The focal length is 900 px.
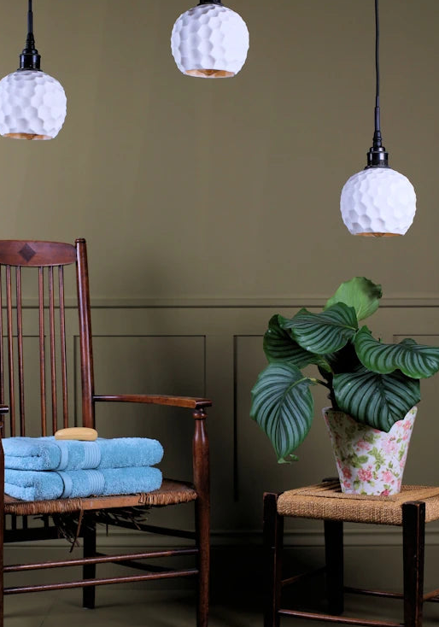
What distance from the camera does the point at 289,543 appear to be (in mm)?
2864

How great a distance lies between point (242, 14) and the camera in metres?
2.91

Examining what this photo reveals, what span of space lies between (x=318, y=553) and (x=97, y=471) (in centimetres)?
98

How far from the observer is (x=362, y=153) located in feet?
9.51

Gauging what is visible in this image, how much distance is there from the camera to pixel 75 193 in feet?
9.50

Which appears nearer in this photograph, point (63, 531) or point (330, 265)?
point (63, 531)

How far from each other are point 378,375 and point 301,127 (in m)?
1.05

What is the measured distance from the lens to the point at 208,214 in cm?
290

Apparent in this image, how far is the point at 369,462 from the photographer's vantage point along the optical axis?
2.25m

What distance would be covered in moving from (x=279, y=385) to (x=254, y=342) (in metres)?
0.67

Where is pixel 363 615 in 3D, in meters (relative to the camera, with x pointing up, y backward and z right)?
(-0.86, -2.54, 0.41)

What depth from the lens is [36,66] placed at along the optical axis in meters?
2.19

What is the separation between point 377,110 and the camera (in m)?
2.15

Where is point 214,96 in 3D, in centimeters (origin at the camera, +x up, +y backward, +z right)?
(70, -291, -2)

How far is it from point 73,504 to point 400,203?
3.42 ft

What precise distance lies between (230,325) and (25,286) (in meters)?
0.67

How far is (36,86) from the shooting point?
212 cm

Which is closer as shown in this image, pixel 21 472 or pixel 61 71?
pixel 21 472

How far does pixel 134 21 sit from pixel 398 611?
1996mm

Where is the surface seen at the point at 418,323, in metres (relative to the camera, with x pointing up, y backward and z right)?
(-0.03, -2.88, 0.64)

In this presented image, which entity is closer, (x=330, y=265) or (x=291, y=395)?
(x=291, y=395)
